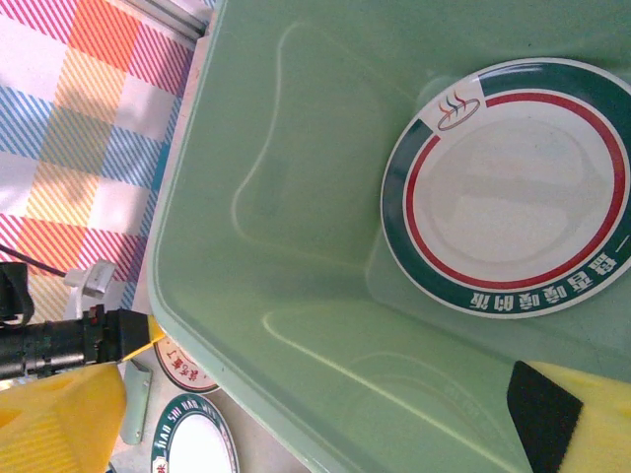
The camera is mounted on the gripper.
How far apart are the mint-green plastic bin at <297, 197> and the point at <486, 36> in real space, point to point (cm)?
Straight line: 16.8 cm.
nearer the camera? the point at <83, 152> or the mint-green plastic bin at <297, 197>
Going with the mint-green plastic bin at <297, 197>.
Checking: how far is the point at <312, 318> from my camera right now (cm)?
24.3 cm from the camera.
